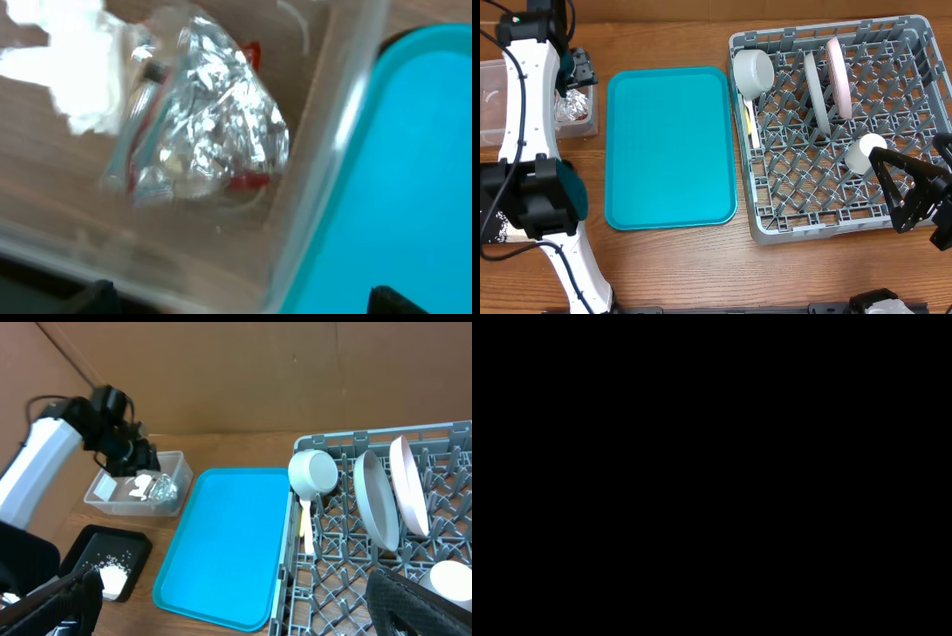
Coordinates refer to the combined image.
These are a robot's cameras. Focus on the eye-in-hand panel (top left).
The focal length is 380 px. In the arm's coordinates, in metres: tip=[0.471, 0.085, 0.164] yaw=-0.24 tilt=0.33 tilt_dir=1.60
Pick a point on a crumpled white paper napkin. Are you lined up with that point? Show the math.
Crumpled white paper napkin: pixel (62, 56)
Going straight down, the gripper lands at: (264, 185)
Offset right in the picture ≈ -0.117 m
Offset up in the picture ≈ 0.080 m
Picture right, in the arm's axes = (cos(yaw), sin(yaw)) = (cos(-0.24), sin(-0.24)) = (0.971, -0.238)
Picture up, in the arm's axes = (-sin(yaw), cos(yaw)) = (0.238, 0.971)
Move = offset right × picture right + offset up × picture up = -0.117 × (0.971, -0.238) + 0.080 × (0.238, 0.971) = (-0.095, 0.106) m
Goal = tip + move = (0.471, 0.085) + (-0.095, 0.106) = (0.376, 0.191) m
Distance to move = √((-0.095)² + 0.106²) = 0.142 m
Lined up (within 0.02 m)? 0.142 ≥ 0.02, so no
